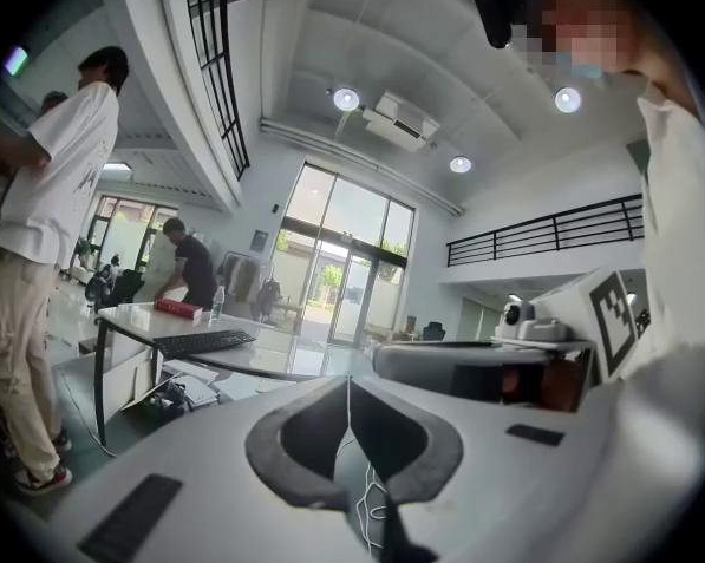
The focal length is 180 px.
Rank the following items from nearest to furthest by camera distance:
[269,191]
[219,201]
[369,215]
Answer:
[219,201] < [269,191] < [369,215]

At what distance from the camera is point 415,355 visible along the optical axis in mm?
97

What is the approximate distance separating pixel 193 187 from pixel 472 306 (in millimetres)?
8295

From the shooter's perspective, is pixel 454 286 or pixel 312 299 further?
pixel 454 286

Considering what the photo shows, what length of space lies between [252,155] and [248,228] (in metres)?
2.00

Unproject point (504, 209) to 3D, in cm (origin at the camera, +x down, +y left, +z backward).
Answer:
(-185.9, -387.6, -360.4)

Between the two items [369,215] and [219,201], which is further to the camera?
[369,215]

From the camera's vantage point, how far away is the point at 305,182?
4.18m

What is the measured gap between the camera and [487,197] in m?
4.13

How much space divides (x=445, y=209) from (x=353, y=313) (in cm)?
429.3

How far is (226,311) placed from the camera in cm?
293.3

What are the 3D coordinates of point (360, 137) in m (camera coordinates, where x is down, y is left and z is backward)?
(-3.958, -0.255, -4.148)

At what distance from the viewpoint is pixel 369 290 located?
451.1 centimetres

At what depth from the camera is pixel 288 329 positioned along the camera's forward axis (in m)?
3.65

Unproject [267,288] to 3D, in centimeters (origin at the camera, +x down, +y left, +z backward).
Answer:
(13.0, 163.0, -320.2)

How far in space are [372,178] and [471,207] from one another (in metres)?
3.05

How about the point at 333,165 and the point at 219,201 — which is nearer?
the point at 219,201

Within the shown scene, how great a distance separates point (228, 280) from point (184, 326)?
2.71m

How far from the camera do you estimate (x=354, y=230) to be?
178.43 inches

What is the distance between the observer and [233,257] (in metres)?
3.06

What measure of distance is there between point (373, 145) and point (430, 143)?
1.53m

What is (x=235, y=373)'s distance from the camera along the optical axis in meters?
0.46

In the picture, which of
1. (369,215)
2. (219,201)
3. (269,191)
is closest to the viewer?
(219,201)
